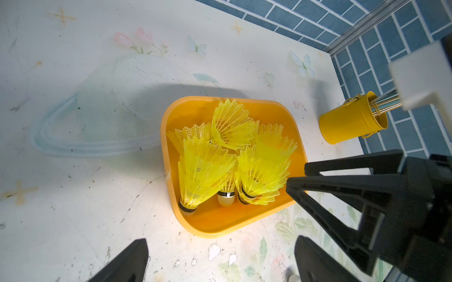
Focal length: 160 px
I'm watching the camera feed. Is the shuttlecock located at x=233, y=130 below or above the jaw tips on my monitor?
Above.

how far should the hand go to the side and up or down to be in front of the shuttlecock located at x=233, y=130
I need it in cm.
1.8 centimeters right and 0.5 centimeters up.

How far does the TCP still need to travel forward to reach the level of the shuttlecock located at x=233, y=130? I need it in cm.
Around 16.2 centimeters.

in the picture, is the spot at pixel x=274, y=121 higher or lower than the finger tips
Higher.

